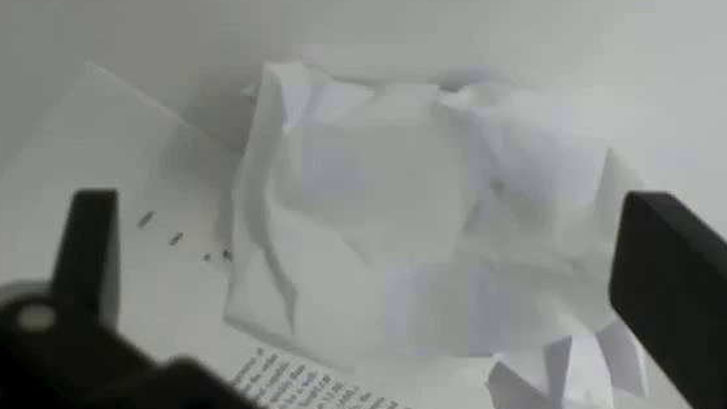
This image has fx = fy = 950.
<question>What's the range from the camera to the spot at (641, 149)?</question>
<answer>22.6 centimetres</answer>
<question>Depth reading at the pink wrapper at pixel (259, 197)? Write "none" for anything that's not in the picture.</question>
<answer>none</answer>
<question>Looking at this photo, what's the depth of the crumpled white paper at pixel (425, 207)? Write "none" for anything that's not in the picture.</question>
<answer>20.3 centimetres</answer>
